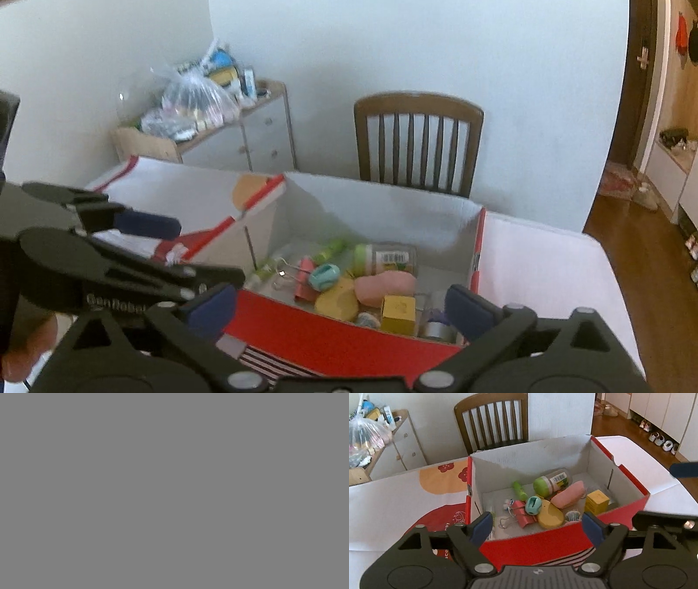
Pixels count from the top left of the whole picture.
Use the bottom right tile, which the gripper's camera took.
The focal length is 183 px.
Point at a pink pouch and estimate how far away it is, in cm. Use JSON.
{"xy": [568, 495], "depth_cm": 33.9}
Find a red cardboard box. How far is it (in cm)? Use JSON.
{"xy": [534, 546], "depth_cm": 22.9}
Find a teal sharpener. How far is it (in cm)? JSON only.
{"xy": [534, 505], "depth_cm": 33.5}
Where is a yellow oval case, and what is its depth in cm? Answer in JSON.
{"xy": [551, 516], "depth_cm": 33.3}
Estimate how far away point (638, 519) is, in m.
0.123
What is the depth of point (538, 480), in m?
0.382
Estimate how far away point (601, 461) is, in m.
0.378
